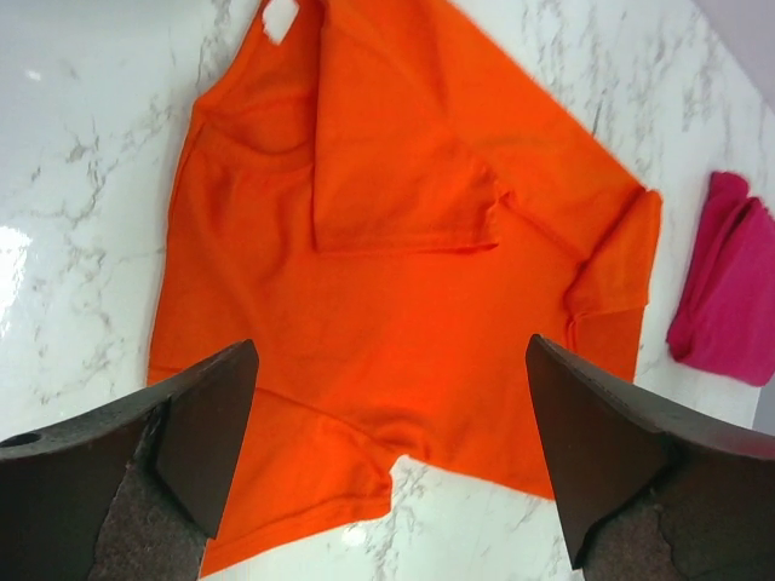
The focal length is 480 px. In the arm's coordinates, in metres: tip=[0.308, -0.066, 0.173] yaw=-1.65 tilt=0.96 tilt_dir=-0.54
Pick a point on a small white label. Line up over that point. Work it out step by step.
Small white label: pixel (275, 30)
Going straight down, the gripper lands at: (248, 310)
Offset right in the image ≈ 0.018 m
Offset up in the image ≈ 0.170 m
Image right, in the arm's axes = (cos(yaw), sin(yaw)) = (cos(-1.65), sin(-1.65)) = (-0.079, -0.997)
Image up, in the arm's axes = (-sin(yaw), cos(yaw)) = (0.997, -0.079)
Move = offset right × image right + offset up × image up = 0.018 × (-0.079, -0.997) + 0.170 × (0.997, -0.079) = (0.168, -0.031) m
Target = tip + move = (0.308, -0.066) + (0.168, -0.031) = (0.476, -0.097) m
Length of the move = √(0.168² + (-0.031)²) = 0.171 m
Lined up already (within 0.02 m)? 0.171 ≥ 0.02, so no
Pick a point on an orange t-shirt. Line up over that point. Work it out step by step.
Orange t-shirt: pixel (391, 211)
Going straight down, the gripper lands at: (248, 310)
Offset right in the image ≈ 0.100 m
Offset up in the image ≈ 0.065 m
Image right, in the arm's axes = (cos(yaw), sin(yaw)) = (cos(-1.65), sin(-1.65)) = (-0.079, -0.997)
Image up, in the arm's axes = (-sin(yaw), cos(yaw)) = (0.997, -0.079)
Move = offset right × image right + offset up × image up = 0.100 × (-0.079, -0.997) + 0.065 × (0.997, -0.079) = (0.057, -0.105) m
Target = tip + move = (0.308, -0.066) + (0.057, -0.105) = (0.365, -0.171) m
Length of the move = √(0.057² + (-0.105)²) = 0.119 m
Lined up already (within 0.02 m)? 0.119 ≥ 0.02, so no
